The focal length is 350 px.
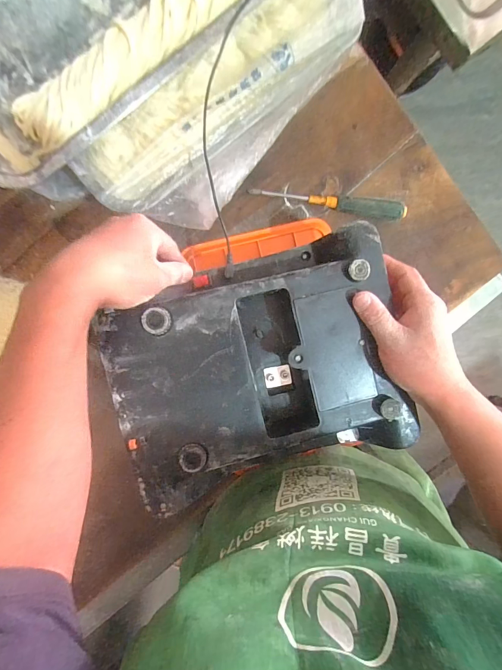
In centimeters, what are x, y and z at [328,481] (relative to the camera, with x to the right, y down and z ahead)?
(7.6, 14.4, 34.2)

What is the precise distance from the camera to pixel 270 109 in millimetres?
353

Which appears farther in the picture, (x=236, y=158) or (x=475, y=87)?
(x=475, y=87)

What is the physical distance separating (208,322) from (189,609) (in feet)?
0.71

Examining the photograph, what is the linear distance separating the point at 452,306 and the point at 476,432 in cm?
22.0

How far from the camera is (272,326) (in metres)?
0.37

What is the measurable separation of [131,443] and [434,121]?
1.55m

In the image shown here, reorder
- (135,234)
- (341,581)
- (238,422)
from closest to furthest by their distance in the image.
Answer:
(341,581), (135,234), (238,422)

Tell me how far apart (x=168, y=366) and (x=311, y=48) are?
345mm

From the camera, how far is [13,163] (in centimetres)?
33.3

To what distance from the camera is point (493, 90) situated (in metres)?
1.31

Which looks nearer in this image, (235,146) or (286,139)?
(235,146)

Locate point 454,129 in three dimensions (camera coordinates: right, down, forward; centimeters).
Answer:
(78.4, -79.1, 133.7)

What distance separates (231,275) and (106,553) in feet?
1.27

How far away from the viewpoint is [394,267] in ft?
1.11

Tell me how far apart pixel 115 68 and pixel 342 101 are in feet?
0.89

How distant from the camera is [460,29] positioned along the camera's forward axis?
21.07 inches

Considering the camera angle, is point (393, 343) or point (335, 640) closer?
point (335, 640)

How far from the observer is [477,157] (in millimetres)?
1362

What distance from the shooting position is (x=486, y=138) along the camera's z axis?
1.36m

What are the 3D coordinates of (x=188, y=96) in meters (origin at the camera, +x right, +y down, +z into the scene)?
(-0.063, -0.243, 0.353)

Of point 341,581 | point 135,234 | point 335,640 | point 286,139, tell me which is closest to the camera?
point 335,640

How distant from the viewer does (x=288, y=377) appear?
0.38 m
